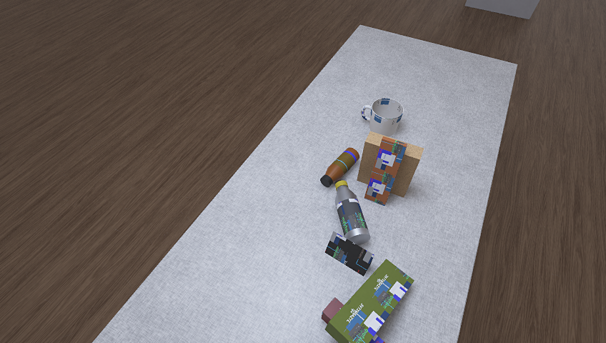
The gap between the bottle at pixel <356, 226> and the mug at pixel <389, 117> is 212 millimetres.
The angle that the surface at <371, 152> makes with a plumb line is 0°.
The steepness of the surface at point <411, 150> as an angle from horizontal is 0°.
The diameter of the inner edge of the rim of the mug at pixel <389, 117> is 84 millimetres.
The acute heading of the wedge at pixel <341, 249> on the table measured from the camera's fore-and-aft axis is 56°.
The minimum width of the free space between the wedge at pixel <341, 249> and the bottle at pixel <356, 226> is 5 millimetres.
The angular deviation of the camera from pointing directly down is 38°.
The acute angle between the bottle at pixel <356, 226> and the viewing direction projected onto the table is 10°.
